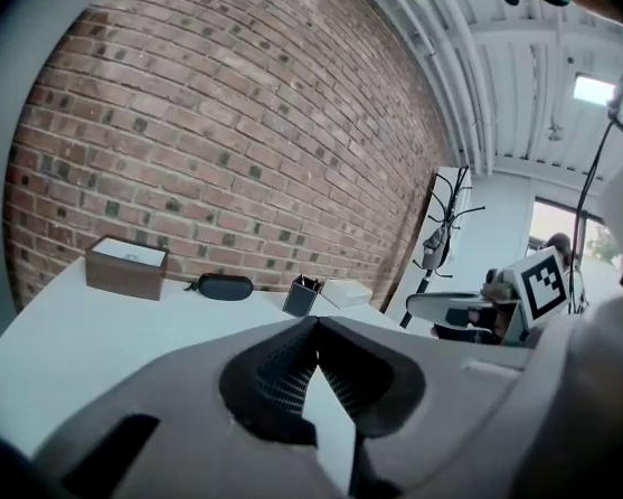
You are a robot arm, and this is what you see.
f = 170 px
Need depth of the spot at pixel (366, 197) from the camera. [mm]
Around 821 millimetres.
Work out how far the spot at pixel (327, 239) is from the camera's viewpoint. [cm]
I'd say 76.6 centimetres.
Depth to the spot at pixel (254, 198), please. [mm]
Approximately 519 millimetres.
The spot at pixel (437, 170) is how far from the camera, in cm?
It's roughly 130.9 centimetres from the lens.
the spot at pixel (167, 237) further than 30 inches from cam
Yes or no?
No.
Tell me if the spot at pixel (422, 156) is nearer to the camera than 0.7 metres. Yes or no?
No.
